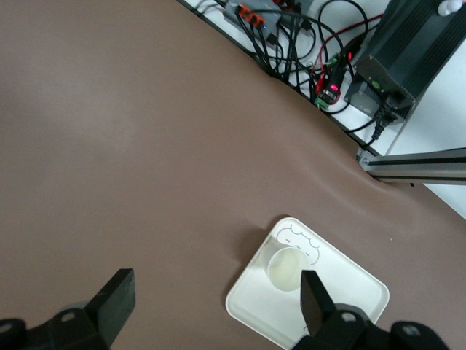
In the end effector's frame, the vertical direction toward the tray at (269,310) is down.
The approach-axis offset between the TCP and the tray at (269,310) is 37 centimetres.
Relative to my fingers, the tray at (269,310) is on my right.
